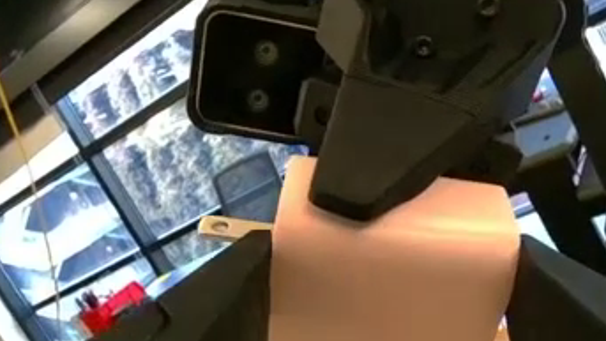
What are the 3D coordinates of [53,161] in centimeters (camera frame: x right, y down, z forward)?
(-181.5, -6.6, 426.5)

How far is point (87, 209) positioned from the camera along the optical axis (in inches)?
171.25

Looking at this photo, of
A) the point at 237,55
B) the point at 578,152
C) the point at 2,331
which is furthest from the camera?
the point at 2,331

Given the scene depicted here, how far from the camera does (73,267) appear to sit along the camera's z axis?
4547 mm

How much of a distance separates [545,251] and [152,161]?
13.418 feet

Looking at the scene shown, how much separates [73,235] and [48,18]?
1661 mm

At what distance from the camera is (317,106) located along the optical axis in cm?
19.5

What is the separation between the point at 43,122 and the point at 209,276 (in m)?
4.49

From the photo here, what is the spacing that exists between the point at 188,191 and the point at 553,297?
13.190ft

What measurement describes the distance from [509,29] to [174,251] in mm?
4165

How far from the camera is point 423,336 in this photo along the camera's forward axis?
104mm

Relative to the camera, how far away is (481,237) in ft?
0.31

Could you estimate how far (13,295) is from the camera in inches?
188.41

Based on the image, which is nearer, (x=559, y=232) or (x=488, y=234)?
(x=488, y=234)

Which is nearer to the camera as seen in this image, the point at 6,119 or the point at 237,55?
the point at 237,55

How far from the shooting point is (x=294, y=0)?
0.639ft

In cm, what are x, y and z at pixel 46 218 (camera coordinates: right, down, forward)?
(-196.7, 36.7, 450.6)

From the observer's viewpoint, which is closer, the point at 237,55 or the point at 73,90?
the point at 237,55

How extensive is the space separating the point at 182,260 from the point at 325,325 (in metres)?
4.16

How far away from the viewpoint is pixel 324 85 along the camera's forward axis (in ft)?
0.64

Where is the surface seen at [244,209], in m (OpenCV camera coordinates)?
(-0.326, 0.220, 3.285)

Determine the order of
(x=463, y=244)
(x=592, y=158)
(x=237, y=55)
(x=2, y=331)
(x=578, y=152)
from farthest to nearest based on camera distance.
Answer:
(x=2, y=331)
(x=578, y=152)
(x=592, y=158)
(x=237, y=55)
(x=463, y=244)

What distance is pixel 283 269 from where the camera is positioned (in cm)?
10.0
